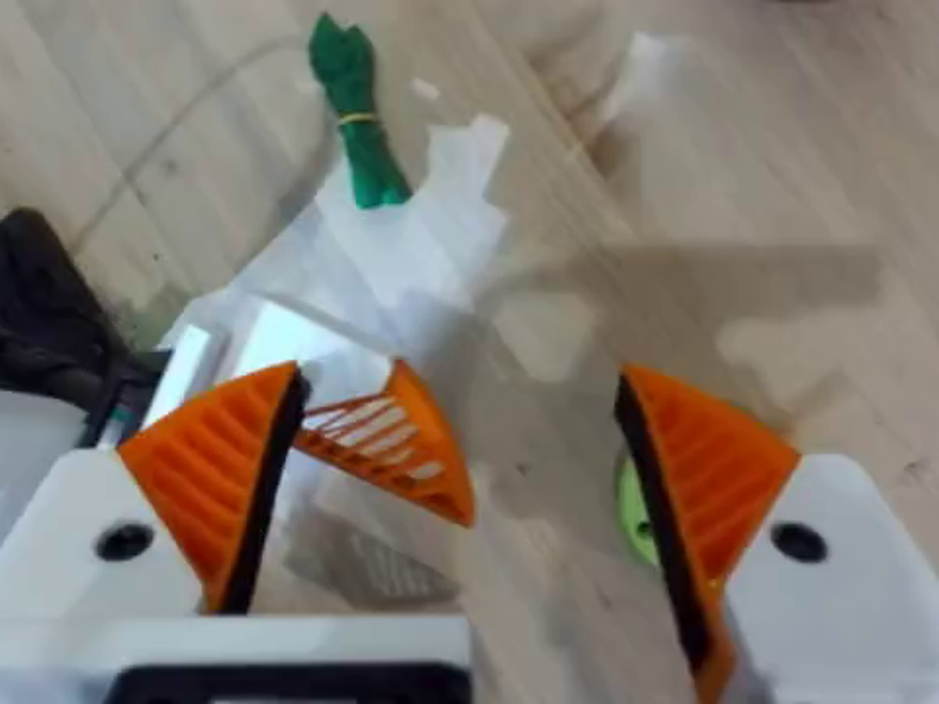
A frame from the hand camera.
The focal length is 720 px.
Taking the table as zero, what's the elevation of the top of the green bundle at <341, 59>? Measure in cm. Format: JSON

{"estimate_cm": 2.2}

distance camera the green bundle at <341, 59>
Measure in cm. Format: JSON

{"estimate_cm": 37.4}

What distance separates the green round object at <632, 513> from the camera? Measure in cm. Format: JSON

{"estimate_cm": 36.6}

